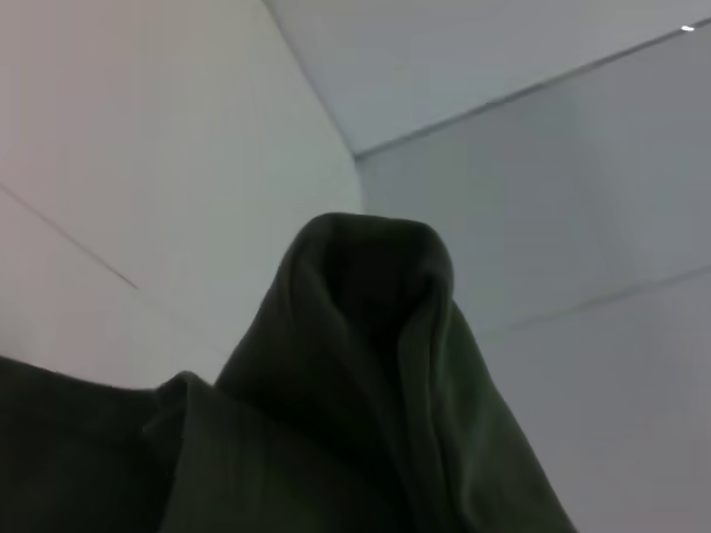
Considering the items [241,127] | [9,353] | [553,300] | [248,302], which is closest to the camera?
[9,353]

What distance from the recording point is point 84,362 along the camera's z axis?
1.157 feet

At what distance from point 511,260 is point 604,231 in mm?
127

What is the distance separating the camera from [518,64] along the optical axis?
1.08 meters

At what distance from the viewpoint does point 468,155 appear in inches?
43.85

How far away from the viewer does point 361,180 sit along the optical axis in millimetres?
1176

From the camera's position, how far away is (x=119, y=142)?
18.20 inches

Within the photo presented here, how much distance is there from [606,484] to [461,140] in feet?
1.82

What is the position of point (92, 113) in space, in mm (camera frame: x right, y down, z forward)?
(-162, -94, 442)

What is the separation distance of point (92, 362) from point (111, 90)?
204mm

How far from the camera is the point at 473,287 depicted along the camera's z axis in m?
1.01

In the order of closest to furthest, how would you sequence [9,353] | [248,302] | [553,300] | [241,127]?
1. [9,353]
2. [248,302]
3. [241,127]
4. [553,300]

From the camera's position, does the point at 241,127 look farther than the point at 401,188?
No

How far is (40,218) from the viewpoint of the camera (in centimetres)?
35.8

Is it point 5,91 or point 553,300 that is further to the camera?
point 553,300

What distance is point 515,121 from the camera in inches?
43.61

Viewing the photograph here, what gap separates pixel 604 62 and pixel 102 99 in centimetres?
85.5

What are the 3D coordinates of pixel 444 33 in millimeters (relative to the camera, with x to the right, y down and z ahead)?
(126, -332, 1023)

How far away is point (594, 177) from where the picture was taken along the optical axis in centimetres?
101.8

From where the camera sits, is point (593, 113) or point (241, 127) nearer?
point (241, 127)

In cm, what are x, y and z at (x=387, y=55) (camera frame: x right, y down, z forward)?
(4.6, -30.7, 104.1)

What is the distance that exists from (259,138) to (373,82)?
37.7 cm

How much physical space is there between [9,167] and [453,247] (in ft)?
2.53
